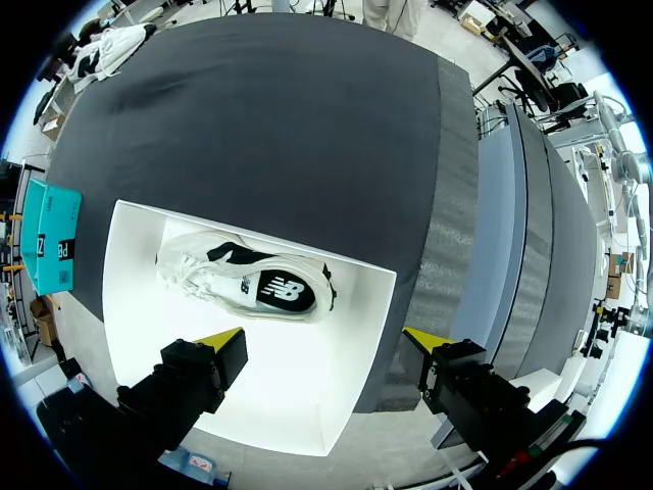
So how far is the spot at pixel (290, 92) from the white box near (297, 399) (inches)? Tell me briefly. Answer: Around 23.9 inches, point to point.
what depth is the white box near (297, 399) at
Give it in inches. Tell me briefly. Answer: 13.7 inches, roughly.
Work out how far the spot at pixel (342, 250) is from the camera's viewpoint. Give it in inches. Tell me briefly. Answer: It's about 14.0 inches away.
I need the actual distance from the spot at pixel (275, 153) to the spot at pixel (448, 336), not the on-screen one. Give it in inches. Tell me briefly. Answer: ~19.9 inches
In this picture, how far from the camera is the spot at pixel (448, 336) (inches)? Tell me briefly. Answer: Maybe 15.3 inches.
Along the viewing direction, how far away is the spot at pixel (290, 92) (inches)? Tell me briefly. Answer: 13.5 inches from the camera.
